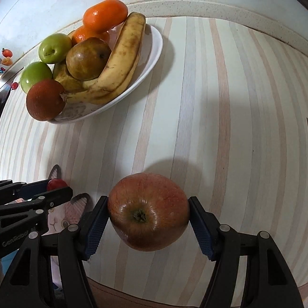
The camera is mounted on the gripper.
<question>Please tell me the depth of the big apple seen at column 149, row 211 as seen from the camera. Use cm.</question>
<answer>About 8 cm.</answer>
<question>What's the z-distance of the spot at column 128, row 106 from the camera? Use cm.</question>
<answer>About 17 cm.</answer>
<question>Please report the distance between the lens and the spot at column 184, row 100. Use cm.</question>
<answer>About 16 cm.</answer>
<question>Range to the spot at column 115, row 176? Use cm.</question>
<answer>About 15 cm.</answer>
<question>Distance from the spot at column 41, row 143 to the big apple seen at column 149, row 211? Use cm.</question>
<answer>About 22 cm.</answer>
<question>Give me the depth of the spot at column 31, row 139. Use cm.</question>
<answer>About 20 cm.</answer>
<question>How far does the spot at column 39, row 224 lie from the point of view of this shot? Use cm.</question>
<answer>About 7 cm.</answer>
